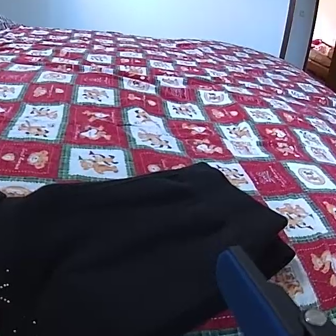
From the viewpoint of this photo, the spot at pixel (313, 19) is 3.835 meters away.
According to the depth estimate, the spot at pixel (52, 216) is 0.252 meters from the camera.
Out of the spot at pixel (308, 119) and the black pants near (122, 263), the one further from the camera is the spot at pixel (308, 119).
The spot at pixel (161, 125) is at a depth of 0.587 meters.
